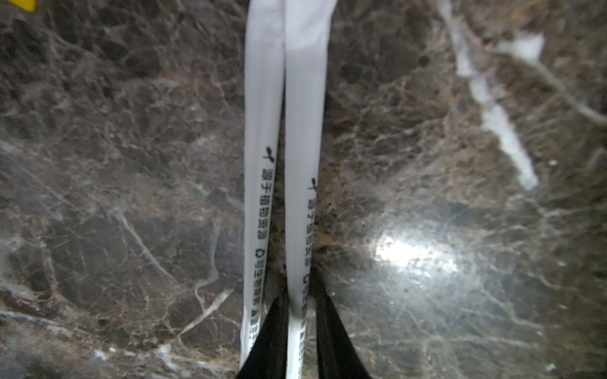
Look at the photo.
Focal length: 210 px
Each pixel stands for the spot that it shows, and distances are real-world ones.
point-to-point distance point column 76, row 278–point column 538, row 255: 202mm
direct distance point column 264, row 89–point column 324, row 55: 21mm
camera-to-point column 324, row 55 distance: 65mm
